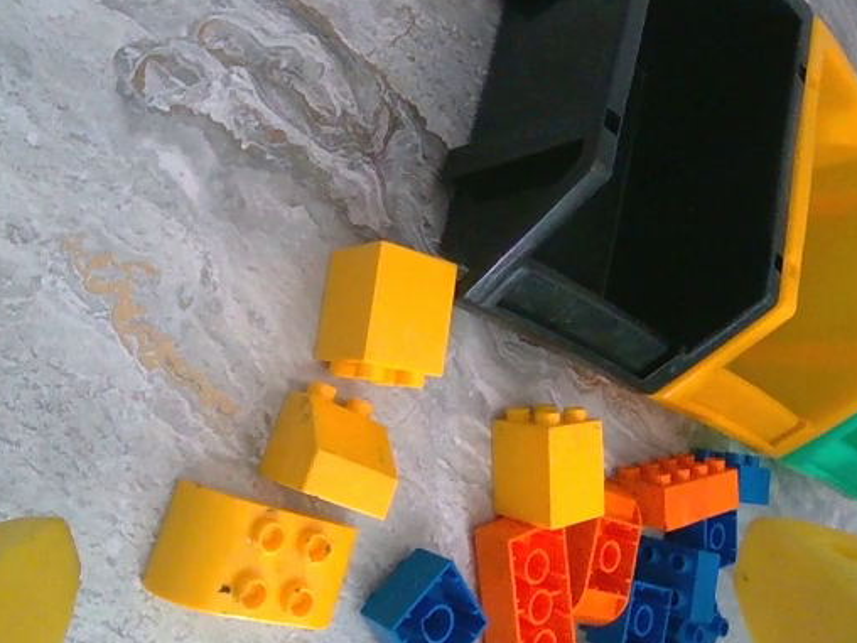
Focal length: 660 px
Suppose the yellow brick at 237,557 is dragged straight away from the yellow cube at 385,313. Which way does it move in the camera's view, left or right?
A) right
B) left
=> B) left
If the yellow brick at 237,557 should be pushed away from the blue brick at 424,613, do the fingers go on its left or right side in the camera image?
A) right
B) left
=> A) right
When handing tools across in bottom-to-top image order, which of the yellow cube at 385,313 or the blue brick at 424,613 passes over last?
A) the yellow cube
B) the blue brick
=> A) the yellow cube
